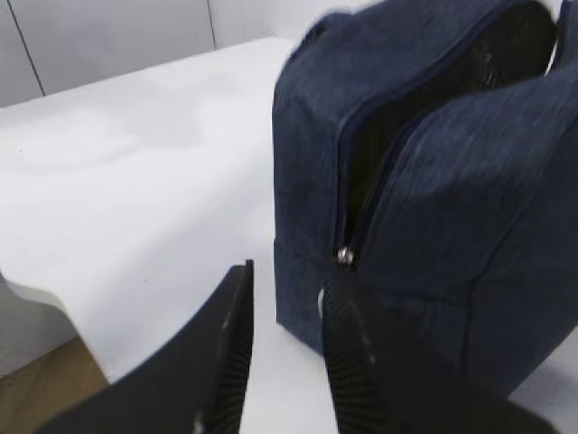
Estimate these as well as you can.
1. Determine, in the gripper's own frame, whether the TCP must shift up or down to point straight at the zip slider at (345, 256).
down
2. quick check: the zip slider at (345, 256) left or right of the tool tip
right
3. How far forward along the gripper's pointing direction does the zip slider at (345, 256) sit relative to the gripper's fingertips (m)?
around 0.066 m
